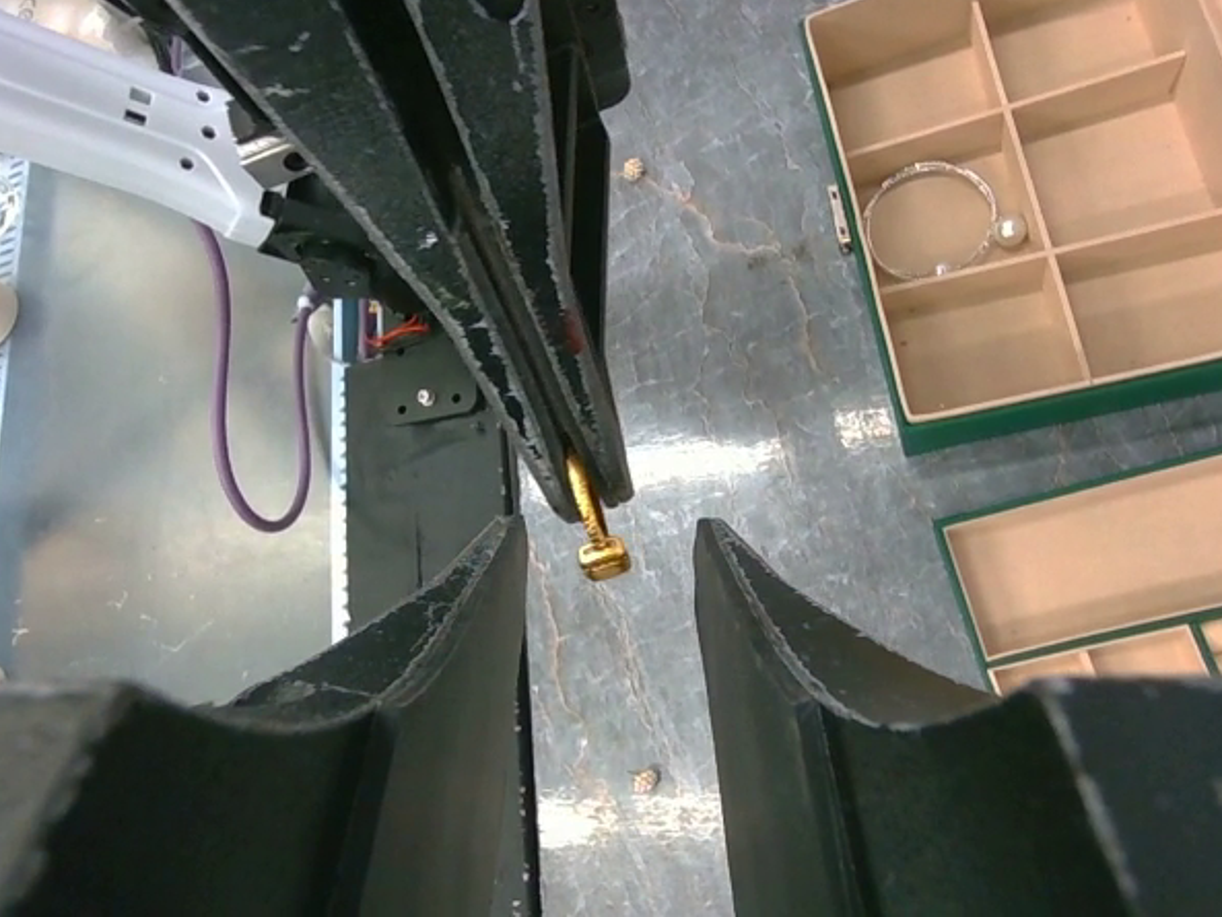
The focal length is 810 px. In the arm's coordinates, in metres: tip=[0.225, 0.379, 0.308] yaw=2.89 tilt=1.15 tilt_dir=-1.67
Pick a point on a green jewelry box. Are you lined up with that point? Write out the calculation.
Green jewelry box: at (1070, 62)
Where the gripper would land if it went straight down: (610, 537)
Error right in the image ≈ 0.160 m
Error up in the image ≈ 0.272 m
Image right, in the arm's axes = (cos(yaw), sin(yaw)) = (cos(2.89), sin(2.89)) = (-0.969, 0.249)
Image up, in the arm's axes = (-sin(yaw), cos(yaw)) = (-0.249, -0.969)
Move = error right × image right + error up × image up = 0.160 × (-0.969, 0.249) + 0.272 × (-0.249, -0.969) = (-0.223, -0.224) m
Target = tip + move = (0.225, 0.379) + (-0.223, -0.224) = (0.002, 0.155) m
Distance to move = √((-0.223)² + (-0.224)²) = 0.316 m
Lined up (within 0.02 m)? 0.316 ≥ 0.02, so no
